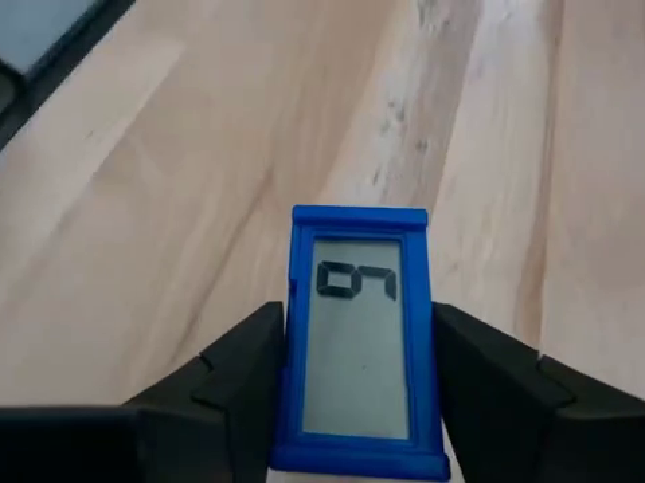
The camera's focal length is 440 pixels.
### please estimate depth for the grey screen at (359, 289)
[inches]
About 4.0 inches

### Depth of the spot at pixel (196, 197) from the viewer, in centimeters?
About 16.7 centimeters

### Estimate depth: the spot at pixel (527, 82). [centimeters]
About 21.0 centimeters

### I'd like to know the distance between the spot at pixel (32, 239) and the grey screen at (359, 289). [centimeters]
About 12.6 centimeters

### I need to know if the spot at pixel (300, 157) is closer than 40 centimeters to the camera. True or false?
True

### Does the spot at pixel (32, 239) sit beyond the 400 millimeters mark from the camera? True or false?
False

